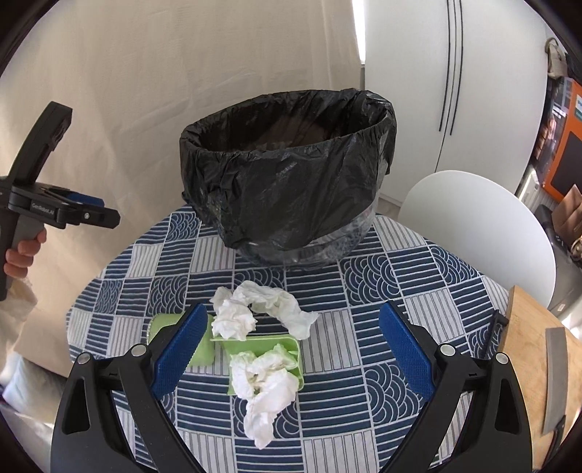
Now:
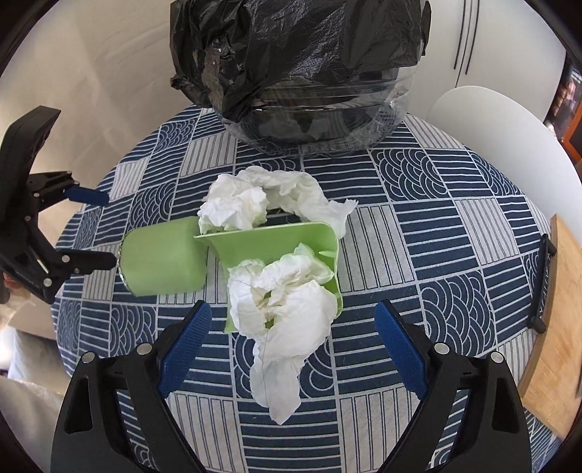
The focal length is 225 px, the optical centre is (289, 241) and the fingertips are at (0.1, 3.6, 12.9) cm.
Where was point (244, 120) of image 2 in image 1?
[240, 247]
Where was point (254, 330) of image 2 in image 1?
[246, 395]
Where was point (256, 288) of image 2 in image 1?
[248, 372]
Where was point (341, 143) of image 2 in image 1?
[316, 257]
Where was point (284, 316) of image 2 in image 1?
[266, 388]
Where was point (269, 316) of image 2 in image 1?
[256, 388]
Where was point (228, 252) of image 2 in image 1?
[230, 345]
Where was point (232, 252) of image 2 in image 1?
[233, 346]
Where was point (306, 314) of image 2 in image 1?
[278, 388]
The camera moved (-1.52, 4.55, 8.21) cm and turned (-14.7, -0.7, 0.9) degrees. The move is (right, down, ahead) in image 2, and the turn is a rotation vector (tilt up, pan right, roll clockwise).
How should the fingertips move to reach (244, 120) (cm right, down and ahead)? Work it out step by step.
In image 1: (240, 247)
Lens distortion: too large to triangulate
Estimated depth ≈ 16.7 cm
Right of the camera ≈ -3.8 cm
Down from the camera ≈ -10.3 cm
From the fingertips = (right, down, depth) − fingertips = (-3.8, -10.3, 16.7) − (0.1, 3.6, 12.9) = (-3.9, -13.9, 3.8) cm
Between the fingers? no
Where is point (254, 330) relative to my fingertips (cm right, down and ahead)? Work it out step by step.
In image 1: (246, 395)
Lens distortion: too large to triangulate
Estimated depth ≈ 12.0 cm
Right of the camera ≈ -2.0 cm
Down from the camera ≈ 5.1 cm
From the fingertips = (right, down, depth) − fingertips = (-2.0, 5.1, 12.0) − (0.1, 3.6, 12.9) = (-2.1, 1.5, -0.9) cm
Between the fingers? maybe
